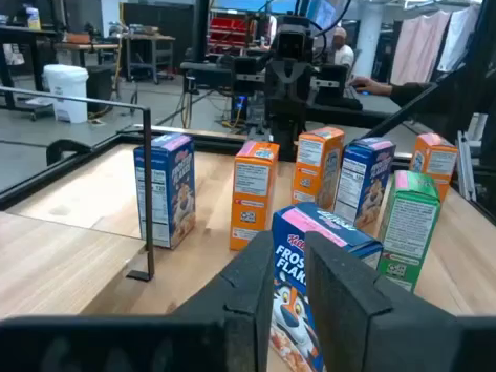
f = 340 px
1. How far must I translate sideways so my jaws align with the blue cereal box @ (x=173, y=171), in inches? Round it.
4 in to the left
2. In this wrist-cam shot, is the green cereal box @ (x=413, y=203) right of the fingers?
Yes
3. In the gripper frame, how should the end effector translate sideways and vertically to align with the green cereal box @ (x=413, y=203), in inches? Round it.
5 in to the right; 3 in down
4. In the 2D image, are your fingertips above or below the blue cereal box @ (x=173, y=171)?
Below
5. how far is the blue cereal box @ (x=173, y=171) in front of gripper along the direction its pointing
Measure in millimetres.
266 mm
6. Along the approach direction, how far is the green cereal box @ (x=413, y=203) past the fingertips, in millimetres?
194 mm
